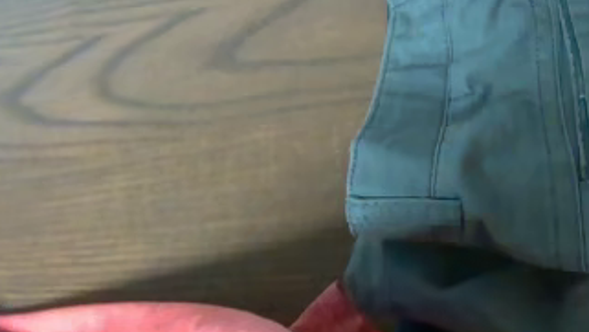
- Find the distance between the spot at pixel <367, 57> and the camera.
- 38.9 centimetres.
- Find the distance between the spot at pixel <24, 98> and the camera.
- 52.3 centimetres.
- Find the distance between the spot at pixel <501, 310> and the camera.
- 22.4 centimetres.
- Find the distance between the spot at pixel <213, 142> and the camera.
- 42.9 centimetres.
